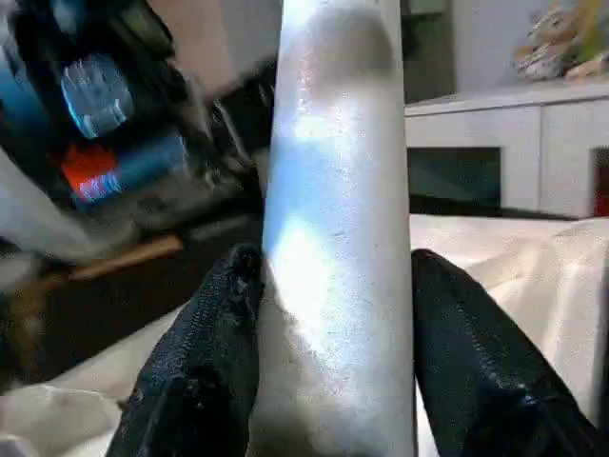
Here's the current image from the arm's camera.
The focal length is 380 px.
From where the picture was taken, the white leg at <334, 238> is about 0.089 meters away.
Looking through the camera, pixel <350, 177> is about 0.094 meters away.
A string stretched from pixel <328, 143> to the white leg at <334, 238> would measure 0.025 meters.
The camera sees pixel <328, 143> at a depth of 0.096 meters.
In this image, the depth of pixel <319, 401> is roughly 0.082 meters.
